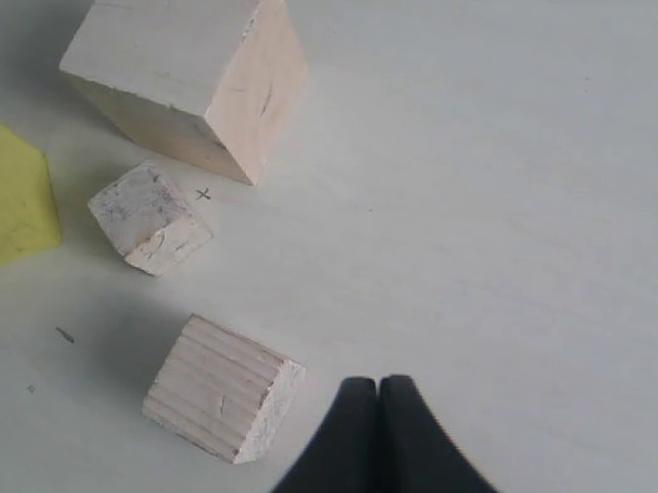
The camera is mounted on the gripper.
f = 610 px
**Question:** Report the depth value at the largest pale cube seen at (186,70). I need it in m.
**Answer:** The largest pale cube seen at (186,70) sits about 0.28m away.

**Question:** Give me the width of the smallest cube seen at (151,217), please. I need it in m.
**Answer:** About 0.04m.

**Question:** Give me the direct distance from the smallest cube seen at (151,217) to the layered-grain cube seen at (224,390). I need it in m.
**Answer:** Looks like 0.10m.

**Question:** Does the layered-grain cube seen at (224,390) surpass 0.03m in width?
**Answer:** Yes

